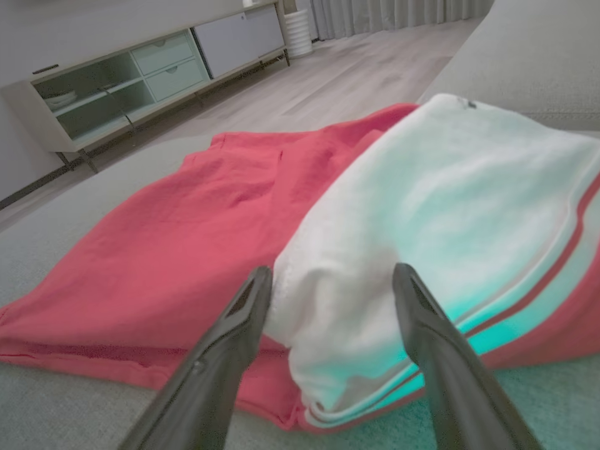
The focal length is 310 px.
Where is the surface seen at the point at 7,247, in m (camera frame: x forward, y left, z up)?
(0.364, 0.329, -0.026)

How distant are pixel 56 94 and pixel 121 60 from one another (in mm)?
401

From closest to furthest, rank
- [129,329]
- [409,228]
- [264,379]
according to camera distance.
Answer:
[409,228] < [264,379] < [129,329]

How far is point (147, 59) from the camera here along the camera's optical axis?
1.931 metres

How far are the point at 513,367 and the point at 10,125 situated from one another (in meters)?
2.223

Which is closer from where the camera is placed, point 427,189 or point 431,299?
point 431,299

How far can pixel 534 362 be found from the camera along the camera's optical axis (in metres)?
0.100

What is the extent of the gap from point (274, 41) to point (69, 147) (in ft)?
6.033

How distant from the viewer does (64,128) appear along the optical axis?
163.2 cm

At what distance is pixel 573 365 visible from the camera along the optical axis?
3.84 inches

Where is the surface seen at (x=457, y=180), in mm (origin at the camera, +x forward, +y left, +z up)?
(110, -58, 17)

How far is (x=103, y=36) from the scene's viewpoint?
6.265 ft

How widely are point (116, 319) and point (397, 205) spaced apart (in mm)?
161

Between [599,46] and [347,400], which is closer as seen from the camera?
[347,400]

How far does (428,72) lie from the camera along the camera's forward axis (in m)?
1.746

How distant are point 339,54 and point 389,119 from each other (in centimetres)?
295.4

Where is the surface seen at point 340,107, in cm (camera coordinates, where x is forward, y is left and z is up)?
(163.4, -21.4, 60.7)

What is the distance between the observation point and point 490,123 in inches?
4.66

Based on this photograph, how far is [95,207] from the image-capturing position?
367 millimetres

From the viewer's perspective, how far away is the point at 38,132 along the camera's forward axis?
5.532 feet

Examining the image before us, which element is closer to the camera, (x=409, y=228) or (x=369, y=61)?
(x=409, y=228)

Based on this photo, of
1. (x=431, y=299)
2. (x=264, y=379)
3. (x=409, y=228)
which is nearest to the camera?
(x=431, y=299)
